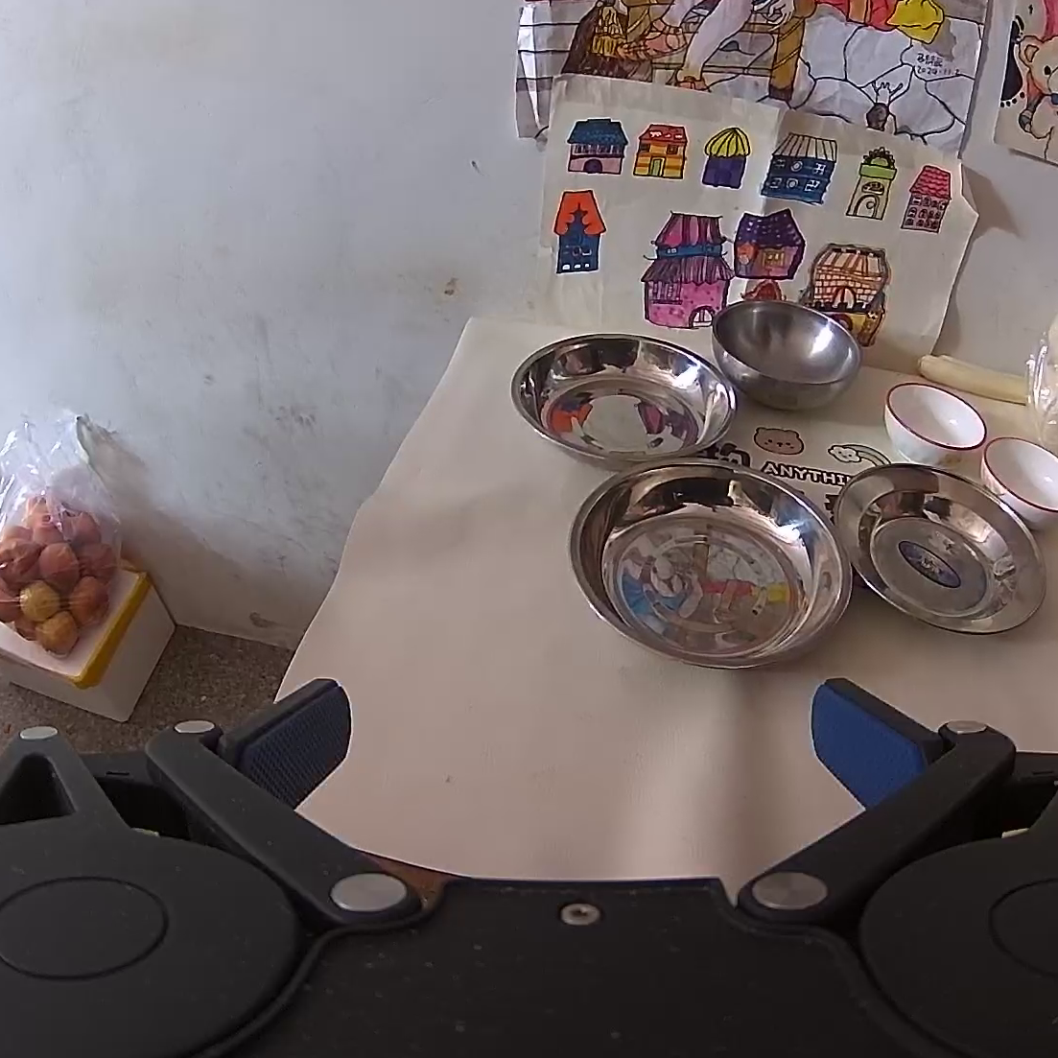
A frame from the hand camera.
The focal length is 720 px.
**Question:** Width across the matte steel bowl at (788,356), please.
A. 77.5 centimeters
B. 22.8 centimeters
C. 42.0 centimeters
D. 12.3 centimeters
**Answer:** D.

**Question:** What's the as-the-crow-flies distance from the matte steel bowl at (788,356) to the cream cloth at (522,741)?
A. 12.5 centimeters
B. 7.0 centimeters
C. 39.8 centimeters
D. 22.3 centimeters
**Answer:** C.

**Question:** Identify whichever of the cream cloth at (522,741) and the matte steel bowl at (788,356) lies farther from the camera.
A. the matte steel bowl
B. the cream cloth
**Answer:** A.

